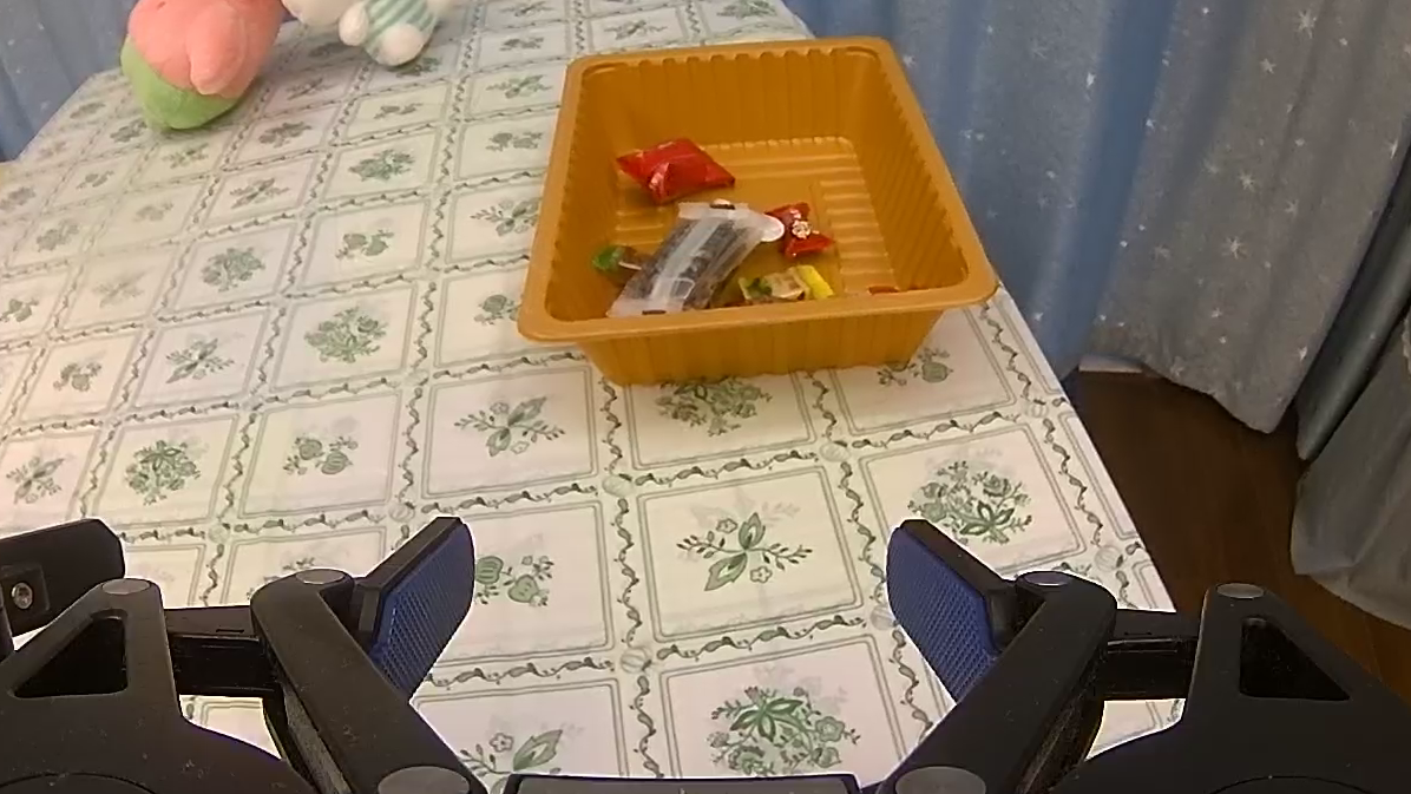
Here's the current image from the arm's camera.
**Question:** To pick up the orange plastic tray, how wide is it across in cm?
**Answer:** 21

**Question:** the depth at the orange plastic tray in cm?
**Answer:** 58

**Question:** hey which is further back, the pink plush or the red snack packet at (673,169)
**Answer:** pink plush

